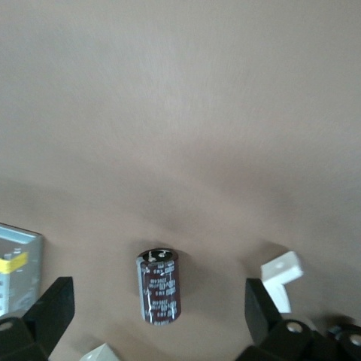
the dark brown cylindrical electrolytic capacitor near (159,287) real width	2.8 cm
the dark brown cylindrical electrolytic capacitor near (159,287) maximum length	5.3 cm
